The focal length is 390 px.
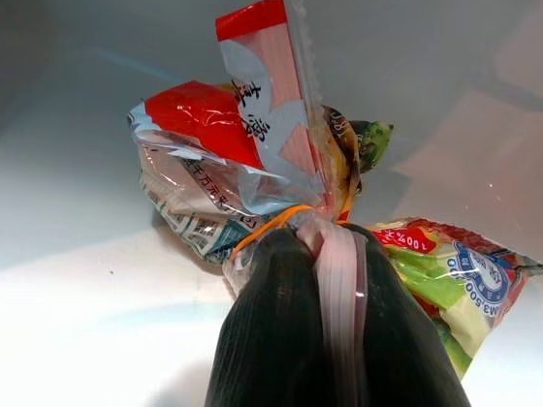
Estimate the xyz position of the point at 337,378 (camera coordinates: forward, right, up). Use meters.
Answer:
(0.061, 0.010, -0.027)

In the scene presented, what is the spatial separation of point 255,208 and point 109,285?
0.046 metres

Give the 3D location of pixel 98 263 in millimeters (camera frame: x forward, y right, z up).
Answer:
(112, -49, -17)

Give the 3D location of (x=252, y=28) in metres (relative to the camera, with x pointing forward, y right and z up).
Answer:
(0.085, -0.004, 0.039)

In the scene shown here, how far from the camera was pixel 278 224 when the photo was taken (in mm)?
105

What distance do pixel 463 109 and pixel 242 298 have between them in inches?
6.37

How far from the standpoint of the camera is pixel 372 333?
60 millimetres

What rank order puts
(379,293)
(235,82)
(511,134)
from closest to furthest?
(379,293), (235,82), (511,134)

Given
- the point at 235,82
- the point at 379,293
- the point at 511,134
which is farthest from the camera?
the point at 511,134

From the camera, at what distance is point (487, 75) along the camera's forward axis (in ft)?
0.572

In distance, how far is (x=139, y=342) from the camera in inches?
4.12

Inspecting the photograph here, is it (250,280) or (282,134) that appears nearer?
(250,280)

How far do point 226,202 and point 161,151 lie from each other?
0.023 meters

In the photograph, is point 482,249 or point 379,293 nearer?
point 379,293

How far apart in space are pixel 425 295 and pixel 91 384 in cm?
8.4

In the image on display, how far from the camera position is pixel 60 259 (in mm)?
110

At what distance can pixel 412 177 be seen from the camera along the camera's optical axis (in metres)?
0.185

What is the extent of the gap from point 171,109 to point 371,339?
80 mm

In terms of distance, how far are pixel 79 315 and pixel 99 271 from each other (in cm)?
1.2

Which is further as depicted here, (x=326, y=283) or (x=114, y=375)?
(x=114, y=375)

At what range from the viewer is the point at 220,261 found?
12.5 cm

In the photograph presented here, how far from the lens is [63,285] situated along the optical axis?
4.20 inches

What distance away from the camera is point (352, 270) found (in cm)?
6.8
